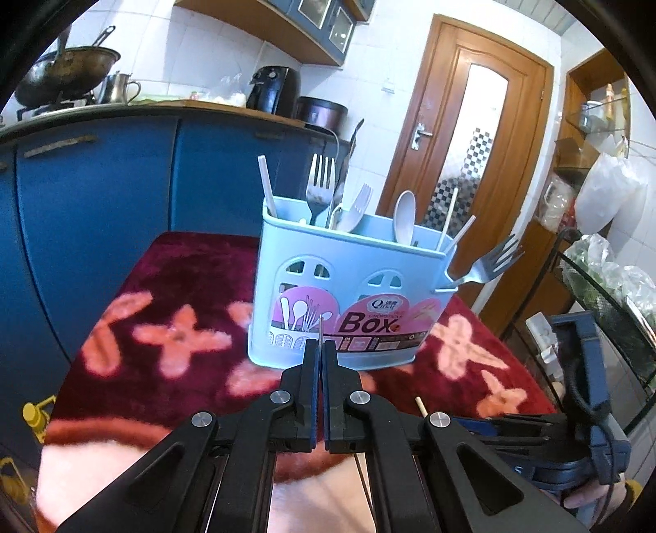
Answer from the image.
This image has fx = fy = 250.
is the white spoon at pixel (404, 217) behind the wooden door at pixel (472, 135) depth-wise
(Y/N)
N.
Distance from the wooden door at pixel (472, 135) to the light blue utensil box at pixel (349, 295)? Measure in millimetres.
1545 mm.
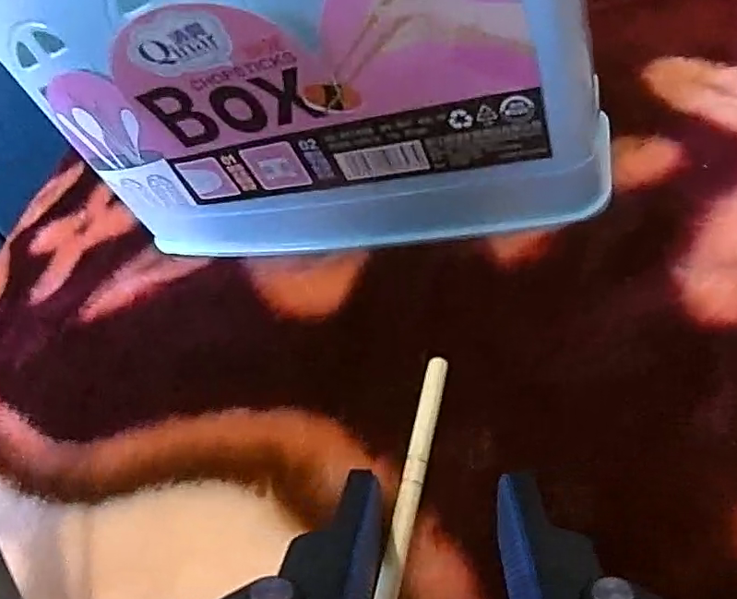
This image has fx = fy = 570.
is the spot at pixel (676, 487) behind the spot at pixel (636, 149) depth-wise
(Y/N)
N.
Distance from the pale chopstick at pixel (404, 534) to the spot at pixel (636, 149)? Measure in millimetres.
140 mm.
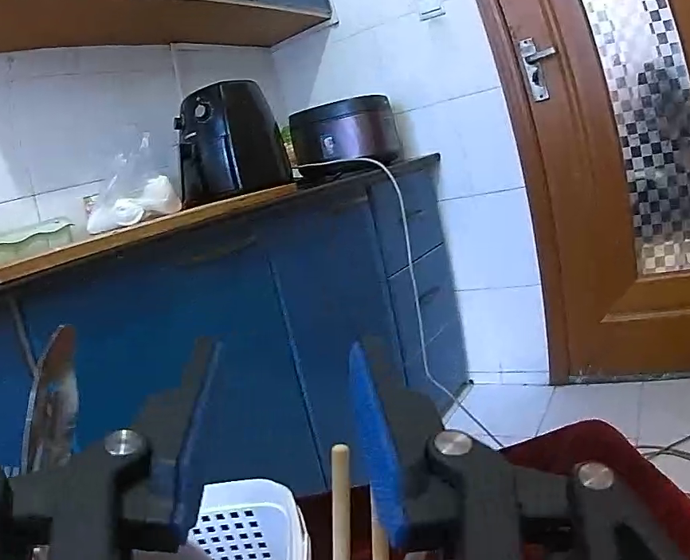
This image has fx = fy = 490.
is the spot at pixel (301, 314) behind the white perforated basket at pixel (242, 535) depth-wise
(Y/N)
Y.
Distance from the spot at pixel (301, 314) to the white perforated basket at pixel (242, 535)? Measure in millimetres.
668 mm.
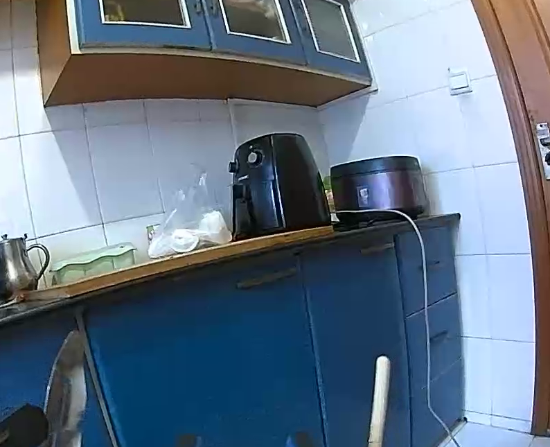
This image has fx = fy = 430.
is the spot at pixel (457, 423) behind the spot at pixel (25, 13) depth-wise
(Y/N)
Y.
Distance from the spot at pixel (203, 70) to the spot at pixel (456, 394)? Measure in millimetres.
1351 mm.
